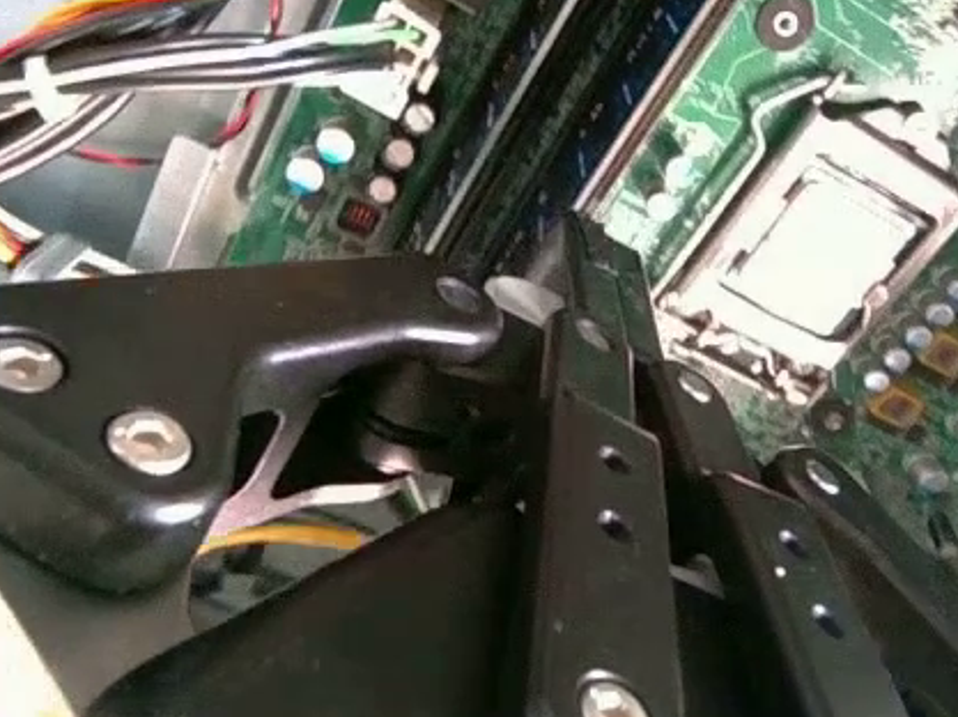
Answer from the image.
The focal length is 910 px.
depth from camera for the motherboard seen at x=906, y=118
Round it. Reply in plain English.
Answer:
It's roughly 19 cm from the lens.
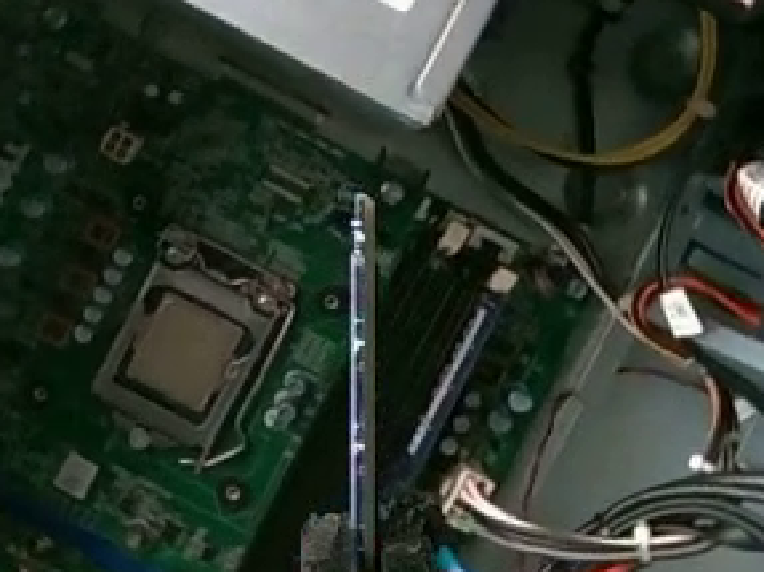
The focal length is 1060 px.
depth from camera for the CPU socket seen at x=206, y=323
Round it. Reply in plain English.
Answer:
It's roughly 36 cm from the lens.
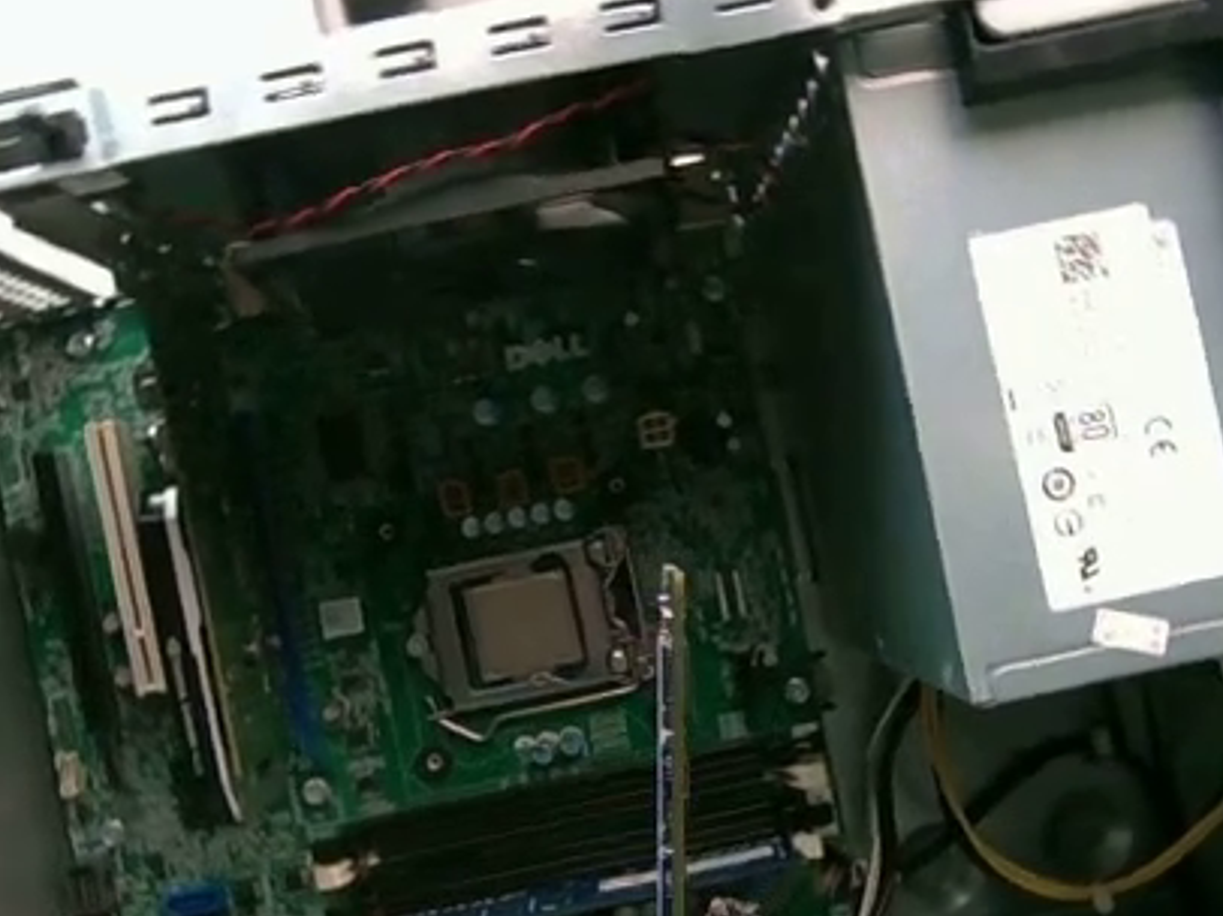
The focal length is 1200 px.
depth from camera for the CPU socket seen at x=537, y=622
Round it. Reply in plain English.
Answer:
It's roughly 38 cm from the lens.
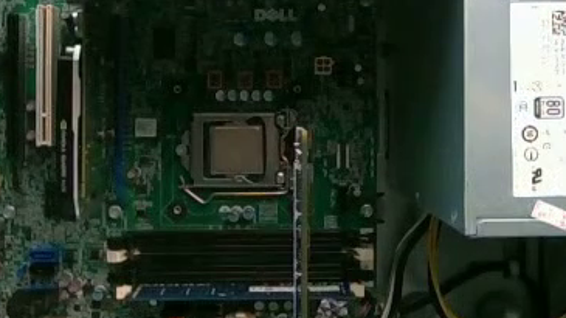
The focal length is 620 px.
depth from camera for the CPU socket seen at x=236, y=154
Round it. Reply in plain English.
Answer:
It's roughly 38 cm from the lens.
